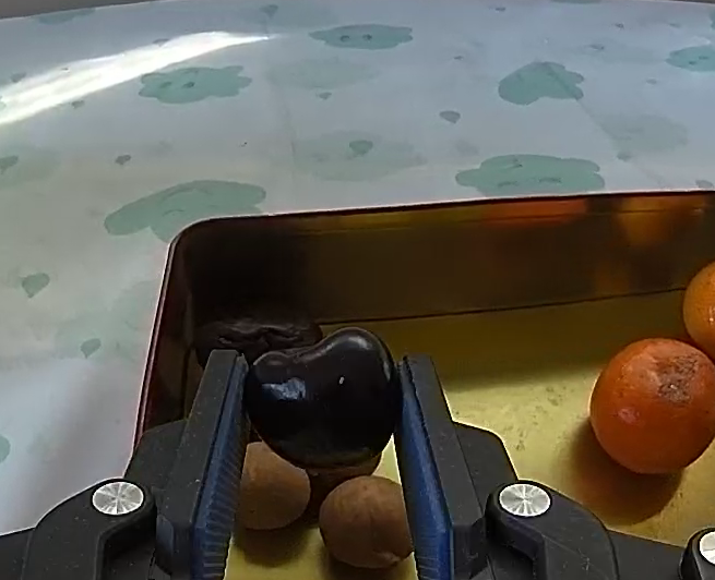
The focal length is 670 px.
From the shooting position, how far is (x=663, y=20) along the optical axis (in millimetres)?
484

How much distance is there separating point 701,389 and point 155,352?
5.88 inches

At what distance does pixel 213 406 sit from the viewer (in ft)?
0.35

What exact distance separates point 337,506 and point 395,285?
0.09 meters

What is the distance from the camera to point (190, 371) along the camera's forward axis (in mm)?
193

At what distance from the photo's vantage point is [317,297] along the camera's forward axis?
222 millimetres

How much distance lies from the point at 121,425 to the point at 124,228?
0.10 m

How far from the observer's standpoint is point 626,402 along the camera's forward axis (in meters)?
0.18

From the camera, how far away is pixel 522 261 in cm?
22.4

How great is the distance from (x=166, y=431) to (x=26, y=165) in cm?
25.7

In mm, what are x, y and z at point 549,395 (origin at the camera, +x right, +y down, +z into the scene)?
(63, 36, 214)

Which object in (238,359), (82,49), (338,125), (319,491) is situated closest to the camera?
(238,359)

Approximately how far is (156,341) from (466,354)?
10.8 cm

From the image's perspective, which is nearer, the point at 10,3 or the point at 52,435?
the point at 52,435

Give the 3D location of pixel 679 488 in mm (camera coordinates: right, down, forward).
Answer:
(100, 65, 187)

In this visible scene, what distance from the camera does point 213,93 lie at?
35.9 cm

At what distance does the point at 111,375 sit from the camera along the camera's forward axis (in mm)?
213

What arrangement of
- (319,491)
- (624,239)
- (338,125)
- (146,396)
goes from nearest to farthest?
(146,396), (319,491), (624,239), (338,125)

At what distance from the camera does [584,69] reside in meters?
0.40

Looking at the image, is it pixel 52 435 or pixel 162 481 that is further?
pixel 52 435

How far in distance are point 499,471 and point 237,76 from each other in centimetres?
33.0

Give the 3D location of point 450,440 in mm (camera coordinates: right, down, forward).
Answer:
(14, 23, 99)

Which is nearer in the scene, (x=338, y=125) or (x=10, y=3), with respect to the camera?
(x=338, y=125)
